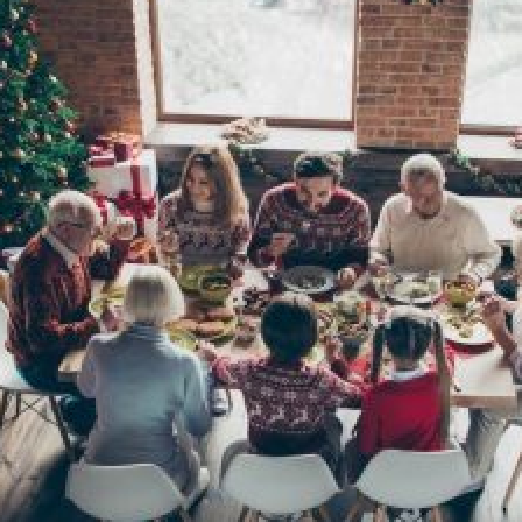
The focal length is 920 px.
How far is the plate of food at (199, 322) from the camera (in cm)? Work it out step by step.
Endpoints: (170, 325), (235, 325)
Physical size ~ 26.8 cm
Apparent size = 235 - 170 = 65 px
Distance = focal length * physical size / apparent size = 920 * 26.8 / 65 = 379.3 cm
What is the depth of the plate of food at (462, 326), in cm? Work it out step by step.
Endpoints: (442, 326), (489, 331)
Physical size ~ 19.6 cm
Apparent size = sqrt((489 - 442)**2 + (331 - 326)**2) = 47 px
Distance = focal length * physical size / apparent size = 920 * 19.6 / 47 = 383.7 cm
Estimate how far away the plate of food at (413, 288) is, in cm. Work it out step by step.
Endpoints: (386, 288), (442, 292)
Physical size ~ 24.3 cm
Apparent size = sqrt((442 - 386)**2 + (292 - 288)**2) = 56 px
Distance = focal length * physical size / apparent size = 920 * 24.3 / 56 = 399.2 cm
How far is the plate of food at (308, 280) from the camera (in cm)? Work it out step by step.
Endpoints: (281, 279), (336, 282)
Physical size ~ 24.3 cm
Apparent size = sqrt((336 - 281)**2 + (282 - 279)**2) = 55 px
Distance = focal length * physical size / apparent size = 920 * 24.3 / 55 = 406.5 cm
